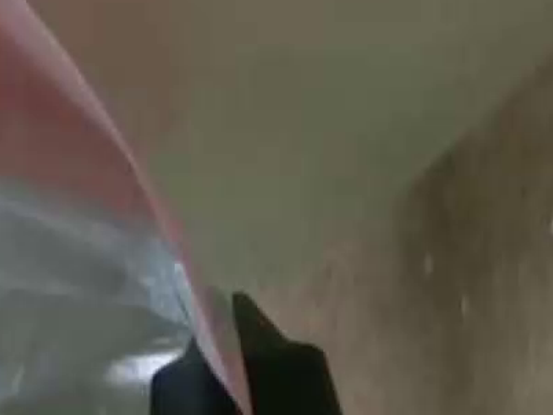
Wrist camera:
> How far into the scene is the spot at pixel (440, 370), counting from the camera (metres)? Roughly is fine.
0.47m
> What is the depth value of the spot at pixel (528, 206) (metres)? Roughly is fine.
0.45m
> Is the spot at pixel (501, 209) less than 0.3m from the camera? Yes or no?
no
